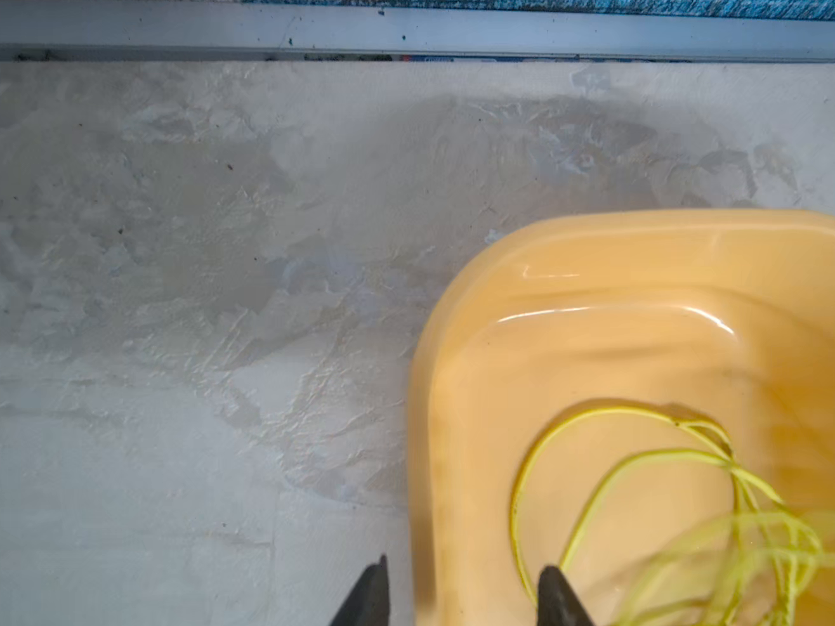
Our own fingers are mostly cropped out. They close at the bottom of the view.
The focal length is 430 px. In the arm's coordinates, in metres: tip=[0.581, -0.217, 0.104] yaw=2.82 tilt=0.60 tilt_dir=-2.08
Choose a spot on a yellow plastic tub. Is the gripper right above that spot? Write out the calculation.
Yellow plastic tub: at (761, 318)
Spot straight below the gripper: (436, 515)
Offset right in the picture ≈ 0.123 m
Offset up in the picture ≈ 0.070 m
Picture right, in the arm's axes = (cos(yaw), sin(yaw)) = (cos(2.82), sin(2.82)) = (-0.949, 0.316)
Picture up, in the arm's axes = (-sin(yaw), cos(yaw)) = (-0.316, -0.949)
Move = offset right × picture right + offset up × picture up = 0.123 × (-0.949, 0.316) + 0.070 × (-0.316, -0.949) = (-0.139, -0.028) m
New position = tip + move = (0.581, -0.217) + (-0.139, -0.028) = (0.442, -0.245) m
Distance to move = √((-0.139)² + (-0.028)²) = 0.142 m
Lined up (within 0.02 m)? 0.142 ≥ 0.02, so no
